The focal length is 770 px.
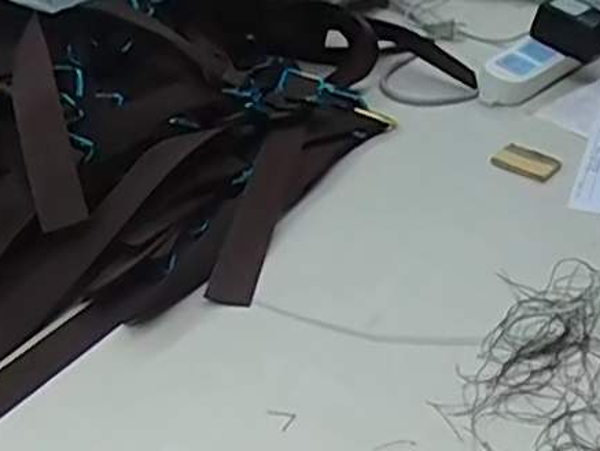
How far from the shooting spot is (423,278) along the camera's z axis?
0.595 meters

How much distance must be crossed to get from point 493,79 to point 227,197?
0.330 meters

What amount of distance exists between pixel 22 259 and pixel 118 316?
0.086 metres

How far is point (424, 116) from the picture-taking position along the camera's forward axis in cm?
77.9

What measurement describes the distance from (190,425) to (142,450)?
0.104 feet

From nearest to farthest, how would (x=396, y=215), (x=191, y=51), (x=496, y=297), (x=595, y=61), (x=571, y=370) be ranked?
(x=571, y=370) → (x=496, y=297) → (x=396, y=215) → (x=191, y=51) → (x=595, y=61)

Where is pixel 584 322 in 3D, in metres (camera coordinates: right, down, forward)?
(0.194, 0.066, 0.525)

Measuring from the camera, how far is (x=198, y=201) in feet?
2.034

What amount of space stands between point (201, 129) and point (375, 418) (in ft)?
1.012

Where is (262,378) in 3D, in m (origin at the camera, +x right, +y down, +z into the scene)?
(-0.024, 0.099, 0.504)

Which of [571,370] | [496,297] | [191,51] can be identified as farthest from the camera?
[191,51]

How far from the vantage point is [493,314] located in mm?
543

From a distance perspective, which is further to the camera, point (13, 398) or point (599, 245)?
point (599, 245)

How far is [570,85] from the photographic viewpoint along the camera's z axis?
0.832 metres

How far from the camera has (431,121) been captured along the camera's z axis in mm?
766

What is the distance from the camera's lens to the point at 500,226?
64.1cm

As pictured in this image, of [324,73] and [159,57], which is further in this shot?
[324,73]

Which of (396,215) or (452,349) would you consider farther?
(396,215)

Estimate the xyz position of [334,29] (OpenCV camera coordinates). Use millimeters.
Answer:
(39, -225, 889)

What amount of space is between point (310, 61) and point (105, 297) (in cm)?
44.3

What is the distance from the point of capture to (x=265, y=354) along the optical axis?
20.56 inches

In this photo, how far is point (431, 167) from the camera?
27.59 inches

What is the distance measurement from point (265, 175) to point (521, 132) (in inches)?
10.59
